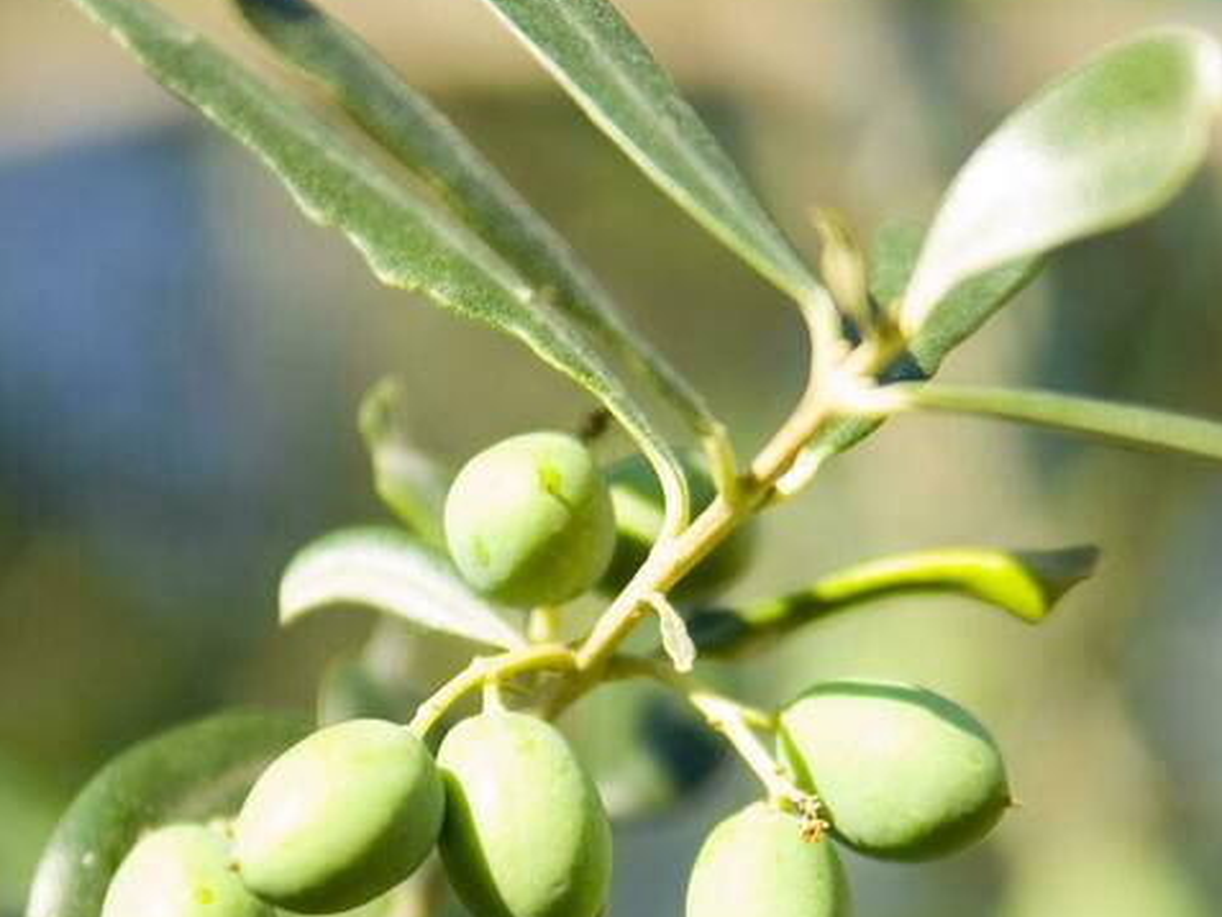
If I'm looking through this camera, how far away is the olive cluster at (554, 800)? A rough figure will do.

about 13 in

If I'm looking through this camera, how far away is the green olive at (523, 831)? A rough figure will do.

about 13 in

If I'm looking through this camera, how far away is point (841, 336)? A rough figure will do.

about 14 in

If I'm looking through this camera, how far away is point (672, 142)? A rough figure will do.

about 14 in

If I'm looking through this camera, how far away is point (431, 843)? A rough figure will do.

about 13 in

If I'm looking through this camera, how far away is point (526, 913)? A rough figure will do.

about 13 in

